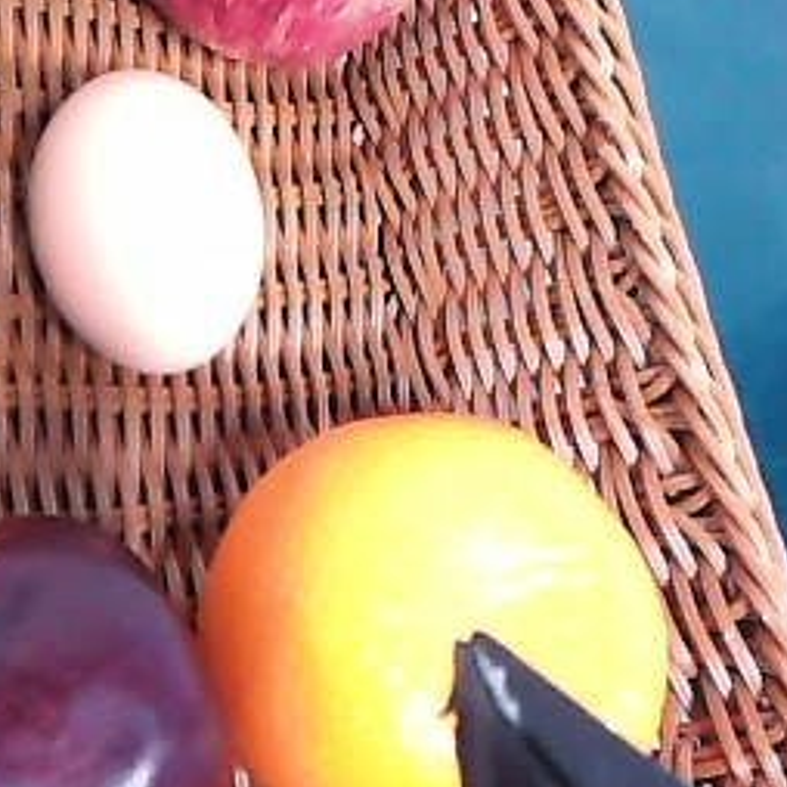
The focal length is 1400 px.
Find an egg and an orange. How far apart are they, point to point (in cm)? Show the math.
Egg: pixel (144, 206), depth ≈ 25.5 cm
Orange: pixel (398, 537), depth ≈ 22.3 cm
Gap across the image ≈ 7.0 cm
Depth gap = 25.5 − 22.3 = 3.2 cm
Total distance = √(gap across the image² + depth gap²) = √(7.0² + 3.2²) = 7.7 cm
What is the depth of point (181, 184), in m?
0.26
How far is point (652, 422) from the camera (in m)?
0.27
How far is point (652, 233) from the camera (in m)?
0.27
